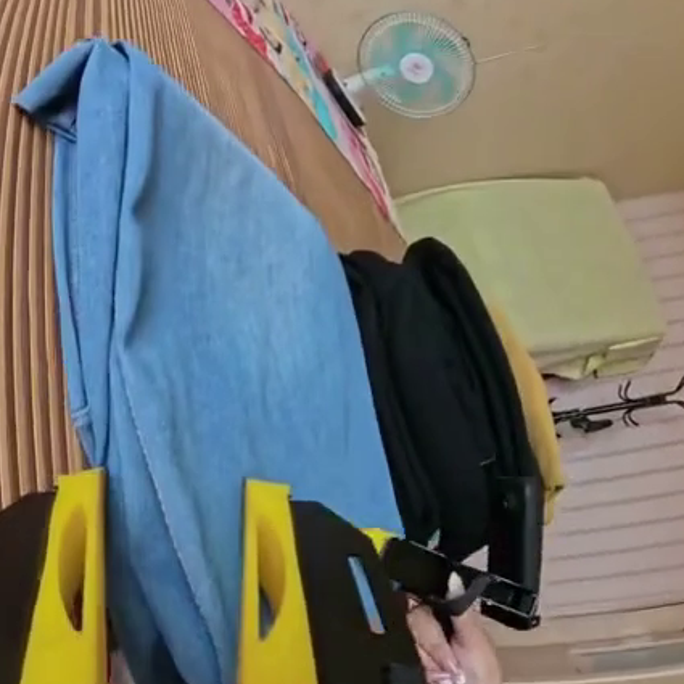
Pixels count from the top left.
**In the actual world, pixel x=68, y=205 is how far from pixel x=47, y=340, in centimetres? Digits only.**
6.5

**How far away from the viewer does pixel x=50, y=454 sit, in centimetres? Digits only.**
13.2

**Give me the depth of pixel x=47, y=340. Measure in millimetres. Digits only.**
150

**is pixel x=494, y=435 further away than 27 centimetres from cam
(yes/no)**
Yes.

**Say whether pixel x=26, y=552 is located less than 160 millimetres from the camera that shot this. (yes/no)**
Yes.

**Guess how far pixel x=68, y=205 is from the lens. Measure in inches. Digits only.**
6.9

